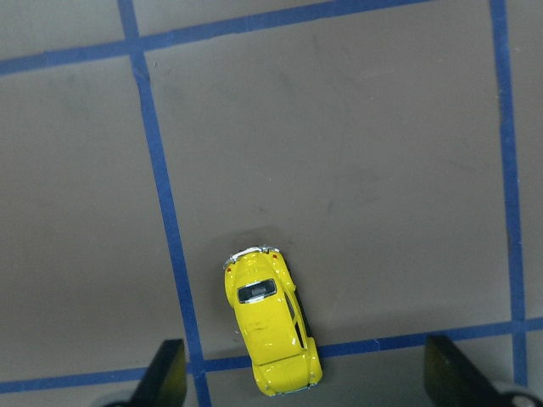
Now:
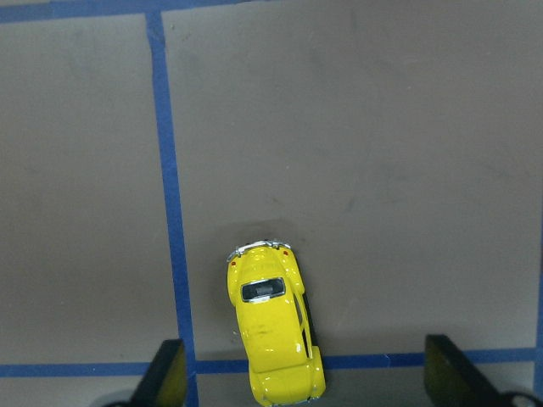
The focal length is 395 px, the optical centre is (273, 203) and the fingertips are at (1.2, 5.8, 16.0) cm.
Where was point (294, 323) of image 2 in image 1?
[287, 318]
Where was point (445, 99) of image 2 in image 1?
[405, 106]
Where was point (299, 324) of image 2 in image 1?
[292, 318]
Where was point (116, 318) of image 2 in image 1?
[129, 328]
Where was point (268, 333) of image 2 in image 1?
[265, 329]
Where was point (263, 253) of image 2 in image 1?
[255, 258]
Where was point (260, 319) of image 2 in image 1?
[256, 317]
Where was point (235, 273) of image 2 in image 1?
[231, 278]
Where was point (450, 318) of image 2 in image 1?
[431, 301]
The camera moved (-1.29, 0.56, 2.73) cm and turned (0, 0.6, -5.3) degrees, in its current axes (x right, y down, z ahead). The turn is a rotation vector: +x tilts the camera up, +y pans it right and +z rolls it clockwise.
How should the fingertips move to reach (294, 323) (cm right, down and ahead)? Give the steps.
Same point in image 1: (287, 318)
Lens distortion: small
Without the rotation = (287, 318) rotated by (0, -0.6, 5.3) degrees = (272, 319)
Parallax in x = 272 - 294 = -22 px
Pixels from centre = 272 - 273 = -1 px
Depth = (focal length * move right - pixels from centre * move ahead) / parallax = (395 * (-1.29) - (-1) * 2.73) / (-22) = (-509.55 - (-2.73)) / (-22) = -506.82 / (-22) = 23.0 cm
Right of the camera = (x - centre x) * depth / focal length = (294 - 273) * 23.0 / 395 = 1.2 cm
Down from the camera = (y - centre y) * depth / focal length = (323 - 203) * 23.0 / 395 = 7.0 cm
Offset = (right, down, depth) - fingertips = (1.2, 7.0, 23.0) - (1.2, 5.8, 16.0) = (0.0, 1.2, 7.0) cm
Would the fingertips close on that exact spot? no
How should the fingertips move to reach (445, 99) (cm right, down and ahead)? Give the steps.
Same point in image 1: (405, 106)
Lens distortion: small
Without the rotation = (405, 106) rotated by (0, -0.6, 5.3) degrees = (409, 119)
Parallax in x = 409 - 445 = -36 px
Pixels from centre = 409 - 273 = 136 px
Depth = (focal length * move right - pixels from centre * move ahead) / parallax = (395 * (-1.29) - 136 * 2.73) / (-36) = (-509.55 - 371.28) / (-36) = -880.83 / (-36) = 24.5 cm
Right of the camera = (x - centre x) * depth / focal length = (445 - 273) * 24.5 / 395 = 10.7 cm
Down from the camera = (y - centre y) * depth / focal length = (99 - 203) * 24.5 / 395 = -6.5 cm
Offset = (right, down, depth) - fingertips = (10.7, -6.5, 24.5) - (1.2, 5.8, 16.0) = (9.5, -12.3, 8.5) cm
Would the fingertips close on that exact spot? no
